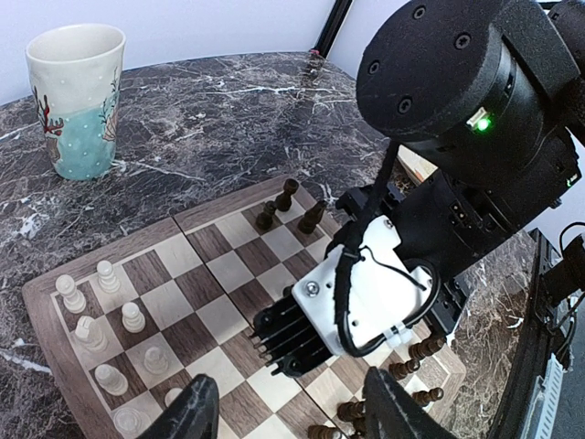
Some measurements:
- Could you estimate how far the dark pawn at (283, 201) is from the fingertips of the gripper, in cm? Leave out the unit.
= 22.0
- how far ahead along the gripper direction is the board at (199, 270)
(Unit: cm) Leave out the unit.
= 13.9
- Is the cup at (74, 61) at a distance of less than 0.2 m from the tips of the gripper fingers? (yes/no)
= no
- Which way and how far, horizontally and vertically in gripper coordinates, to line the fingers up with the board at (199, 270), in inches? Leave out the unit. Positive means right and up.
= -2.7, -1.8
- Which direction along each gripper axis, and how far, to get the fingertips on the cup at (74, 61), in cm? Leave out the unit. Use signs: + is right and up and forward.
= -16.0, 12.3, 14.5
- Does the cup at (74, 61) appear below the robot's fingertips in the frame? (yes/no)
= no
